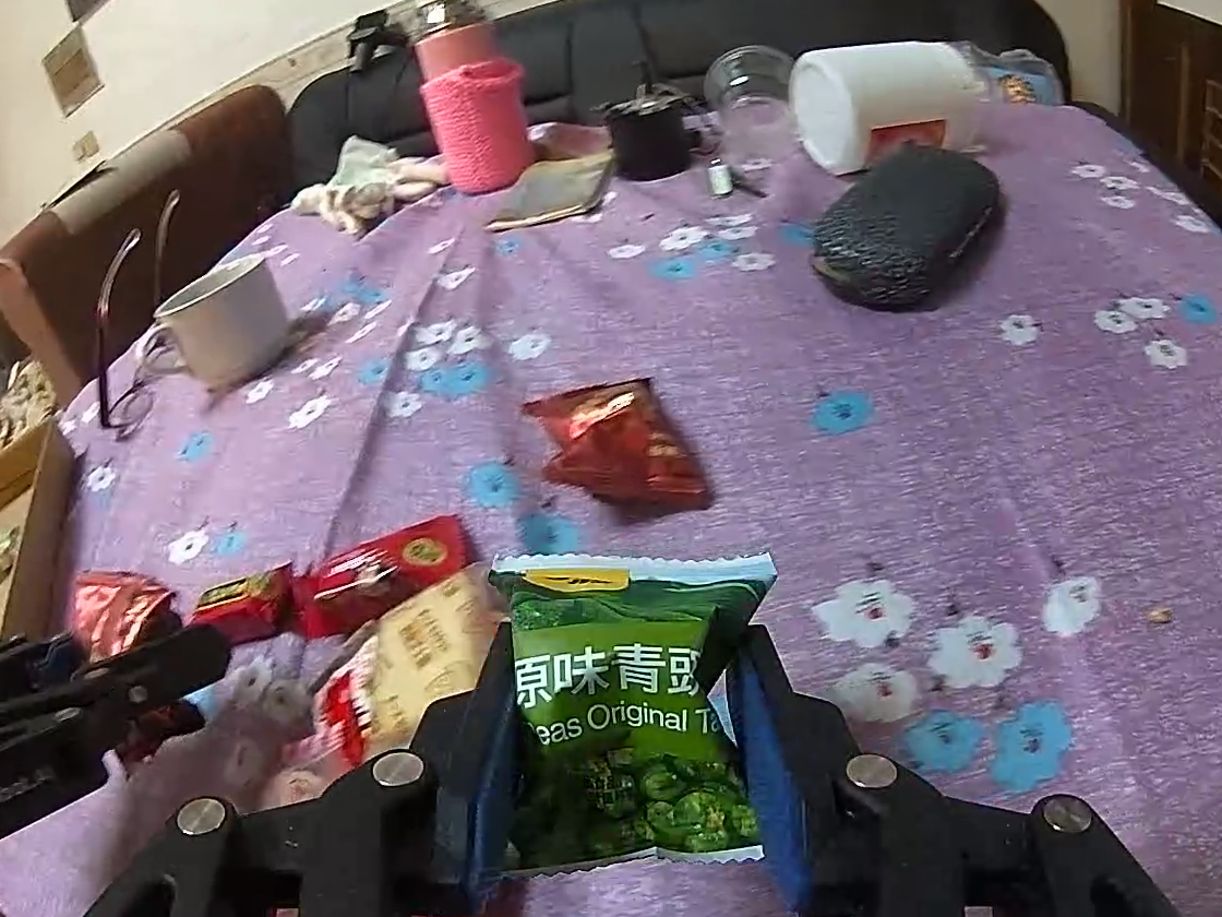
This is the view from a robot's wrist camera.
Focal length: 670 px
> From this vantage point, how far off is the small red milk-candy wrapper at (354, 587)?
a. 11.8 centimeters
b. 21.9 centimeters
b. 21.9 centimeters
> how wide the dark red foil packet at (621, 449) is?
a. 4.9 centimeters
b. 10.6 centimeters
a. 4.9 centimeters
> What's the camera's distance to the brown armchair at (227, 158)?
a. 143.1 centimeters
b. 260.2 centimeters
a. 143.1 centimeters
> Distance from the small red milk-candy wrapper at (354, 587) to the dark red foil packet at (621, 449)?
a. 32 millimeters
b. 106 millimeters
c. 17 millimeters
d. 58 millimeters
b. 106 millimeters
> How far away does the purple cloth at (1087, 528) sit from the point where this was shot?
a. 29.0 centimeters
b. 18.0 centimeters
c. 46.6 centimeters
b. 18.0 centimeters
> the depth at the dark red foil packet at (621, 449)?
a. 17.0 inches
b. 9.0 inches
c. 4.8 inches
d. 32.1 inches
b. 9.0 inches
